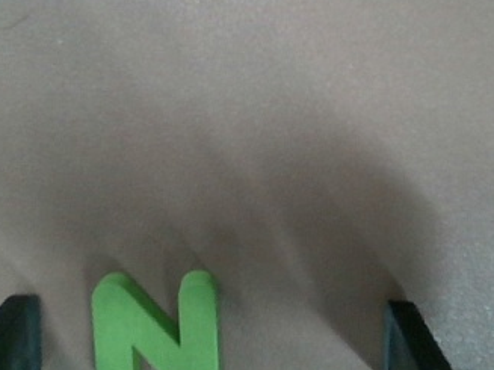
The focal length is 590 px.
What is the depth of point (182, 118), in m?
0.140
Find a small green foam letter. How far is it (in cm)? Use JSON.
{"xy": [132, 326], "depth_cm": 13.9}
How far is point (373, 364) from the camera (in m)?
0.147
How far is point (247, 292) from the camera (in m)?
0.145
